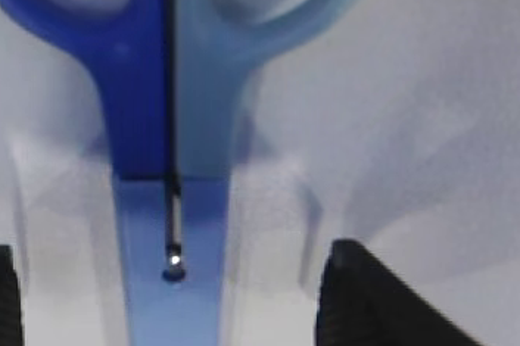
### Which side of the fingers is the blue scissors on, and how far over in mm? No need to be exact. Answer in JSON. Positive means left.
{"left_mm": -1}

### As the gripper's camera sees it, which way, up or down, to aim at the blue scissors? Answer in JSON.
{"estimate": "up"}

